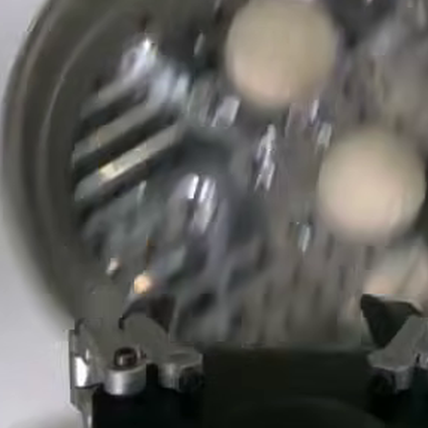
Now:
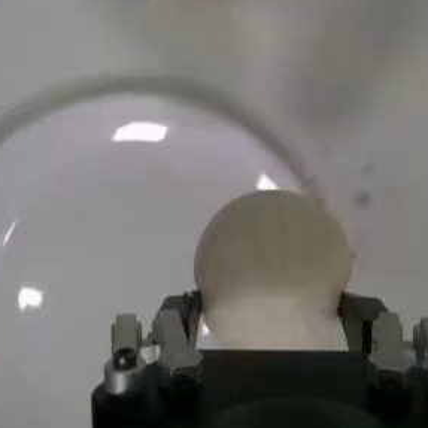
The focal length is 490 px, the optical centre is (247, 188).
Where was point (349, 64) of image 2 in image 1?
hidden
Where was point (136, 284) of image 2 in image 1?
out of view
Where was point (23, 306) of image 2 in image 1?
out of view
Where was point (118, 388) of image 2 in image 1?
on the gripper
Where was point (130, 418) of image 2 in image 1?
on the gripper
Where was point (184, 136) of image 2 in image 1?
out of view
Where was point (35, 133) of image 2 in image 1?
out of view
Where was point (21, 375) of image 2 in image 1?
out of view
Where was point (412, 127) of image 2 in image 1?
out of view
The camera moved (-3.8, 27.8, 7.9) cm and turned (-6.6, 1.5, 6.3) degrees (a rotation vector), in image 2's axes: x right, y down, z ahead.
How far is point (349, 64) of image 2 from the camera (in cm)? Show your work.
Same point in image 1: hidden, so can't triangulate
Depth ≈ 42.9 cm
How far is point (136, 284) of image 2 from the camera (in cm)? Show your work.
Same point in image 1: out of view, so can't triangulate
Depth ≈ 38.5 cm
